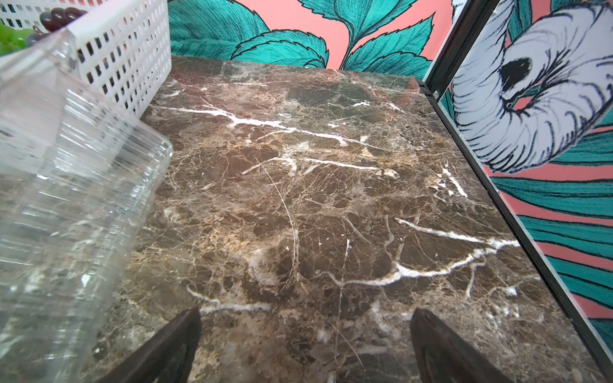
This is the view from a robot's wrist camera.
the white basket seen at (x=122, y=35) left-right relation to gripper	Left
wrist-cam vertical offset from the gripper axis to the white basket	12.0 centimetres up
forward fingertip travel left to the white basket	14.5 centimetres
